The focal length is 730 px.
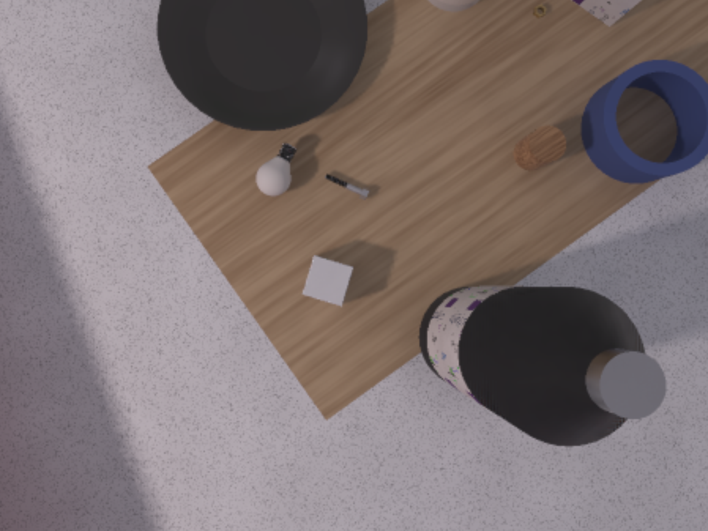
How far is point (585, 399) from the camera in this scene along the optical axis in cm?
35.6

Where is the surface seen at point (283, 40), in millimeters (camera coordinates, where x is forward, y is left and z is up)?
(635, 62, 198)

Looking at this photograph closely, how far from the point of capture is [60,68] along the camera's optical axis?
2.046ft

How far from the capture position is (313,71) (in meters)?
0.634

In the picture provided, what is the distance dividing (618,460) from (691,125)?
0.296 meters

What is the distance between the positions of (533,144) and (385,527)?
347mm

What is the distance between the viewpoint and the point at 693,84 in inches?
24.25

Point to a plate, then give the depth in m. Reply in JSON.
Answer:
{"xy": [262, 27], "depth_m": 0.634}

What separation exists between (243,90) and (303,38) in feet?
0.230

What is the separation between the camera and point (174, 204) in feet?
2.059

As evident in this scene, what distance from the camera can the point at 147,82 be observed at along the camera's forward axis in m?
0.629

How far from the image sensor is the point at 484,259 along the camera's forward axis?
64.7 centimetres

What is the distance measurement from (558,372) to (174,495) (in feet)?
1.269

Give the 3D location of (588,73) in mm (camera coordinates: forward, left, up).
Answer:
(659, -208, 171)

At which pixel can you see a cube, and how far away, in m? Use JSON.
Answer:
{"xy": [327, 281], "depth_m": 0.602}

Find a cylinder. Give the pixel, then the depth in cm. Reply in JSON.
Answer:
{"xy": [540, 148], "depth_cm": 60.8}

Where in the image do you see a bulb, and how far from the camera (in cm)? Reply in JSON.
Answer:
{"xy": [276, 172], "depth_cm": 60.6}

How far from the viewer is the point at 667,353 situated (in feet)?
2.158
